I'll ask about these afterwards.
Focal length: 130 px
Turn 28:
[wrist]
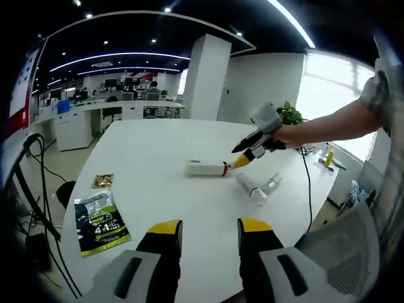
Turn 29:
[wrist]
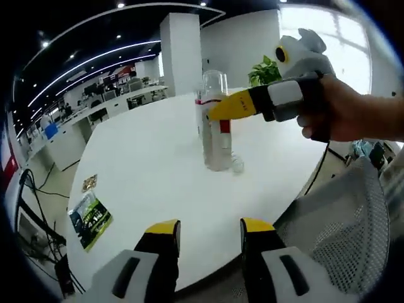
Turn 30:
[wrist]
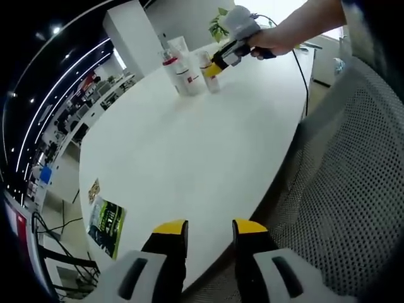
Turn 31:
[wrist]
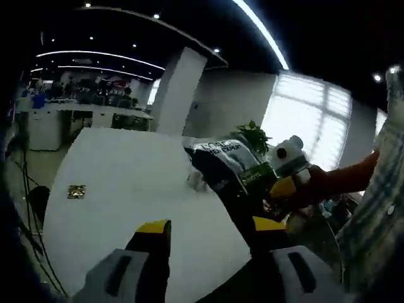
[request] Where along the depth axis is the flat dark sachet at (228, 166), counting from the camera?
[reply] Approx. 158 mm
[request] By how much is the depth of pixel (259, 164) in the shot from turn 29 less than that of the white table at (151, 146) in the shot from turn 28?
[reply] 204 mm
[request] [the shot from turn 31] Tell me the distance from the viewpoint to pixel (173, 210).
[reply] Approx. 341 mm
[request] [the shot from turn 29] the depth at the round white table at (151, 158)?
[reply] Approx. 363 mm
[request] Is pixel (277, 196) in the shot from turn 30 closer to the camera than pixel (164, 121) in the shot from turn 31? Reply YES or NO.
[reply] YES
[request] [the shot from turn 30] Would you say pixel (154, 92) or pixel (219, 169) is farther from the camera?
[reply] Pixel (154, 92)
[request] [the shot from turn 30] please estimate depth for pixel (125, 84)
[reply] Approx. 3390 mm
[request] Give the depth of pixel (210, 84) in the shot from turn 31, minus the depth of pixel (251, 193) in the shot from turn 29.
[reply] 3126 mm
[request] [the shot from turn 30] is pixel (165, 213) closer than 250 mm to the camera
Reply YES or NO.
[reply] YES
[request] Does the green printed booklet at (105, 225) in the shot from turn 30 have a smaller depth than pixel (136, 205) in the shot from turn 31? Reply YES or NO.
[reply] YES
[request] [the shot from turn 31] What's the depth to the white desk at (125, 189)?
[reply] Approx. 345 mm
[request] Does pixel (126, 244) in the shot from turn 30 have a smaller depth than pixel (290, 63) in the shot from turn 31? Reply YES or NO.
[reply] YES
